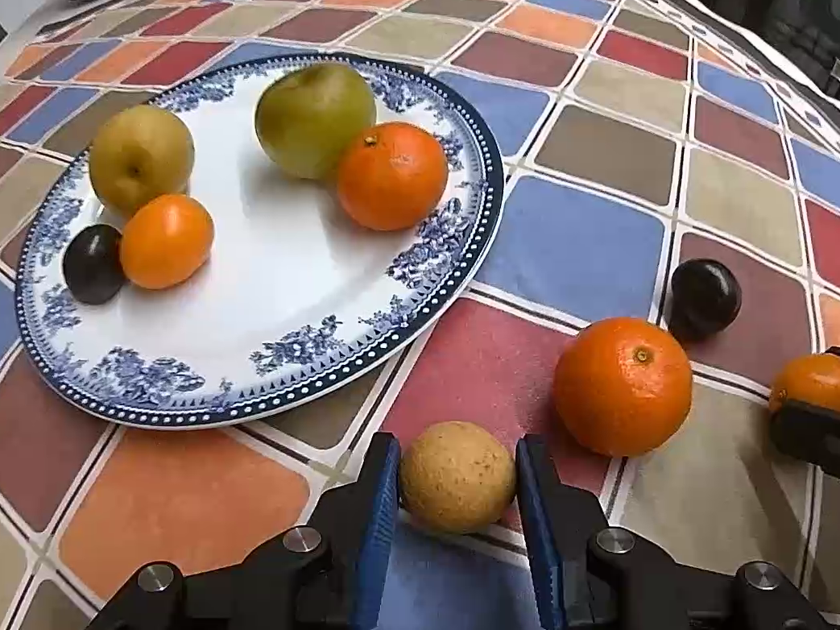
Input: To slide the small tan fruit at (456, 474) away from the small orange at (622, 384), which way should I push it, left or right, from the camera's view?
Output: Left
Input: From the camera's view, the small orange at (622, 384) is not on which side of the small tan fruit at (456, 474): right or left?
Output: Left
